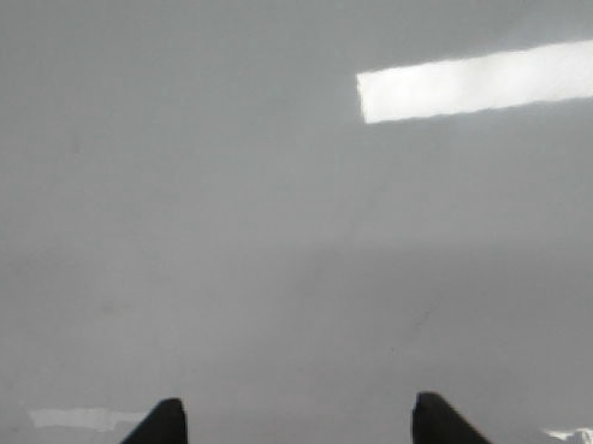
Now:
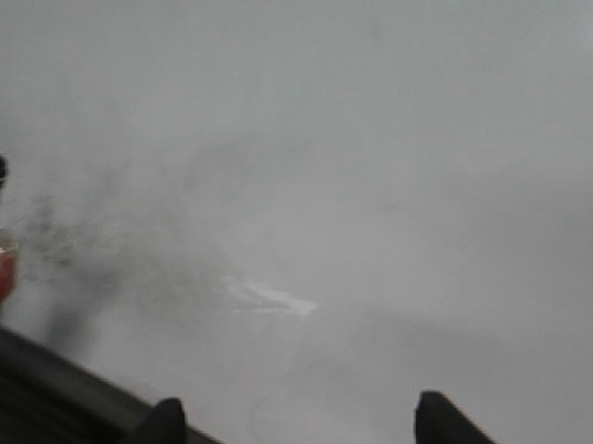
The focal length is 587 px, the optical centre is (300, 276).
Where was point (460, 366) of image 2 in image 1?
hidden
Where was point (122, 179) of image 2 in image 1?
out of view
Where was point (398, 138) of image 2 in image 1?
[89, 249]
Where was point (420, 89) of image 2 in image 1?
[98, 204]
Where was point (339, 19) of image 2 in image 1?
[16, 154]
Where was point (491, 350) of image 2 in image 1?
[204, 418]
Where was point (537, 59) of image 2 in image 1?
[183, 168]
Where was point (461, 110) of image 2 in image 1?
[135, 216]
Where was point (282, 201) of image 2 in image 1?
out of view
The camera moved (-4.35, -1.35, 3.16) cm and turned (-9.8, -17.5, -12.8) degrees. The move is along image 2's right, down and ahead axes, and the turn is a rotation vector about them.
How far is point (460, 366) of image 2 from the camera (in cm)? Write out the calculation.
In image 1: hidden, so can't triangulate
Estimated depth ≈ 23.3 cm
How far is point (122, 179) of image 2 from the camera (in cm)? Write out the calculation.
In image 1: out of view, so can't triangulate
Estimated depth ≈ 34.5 cm
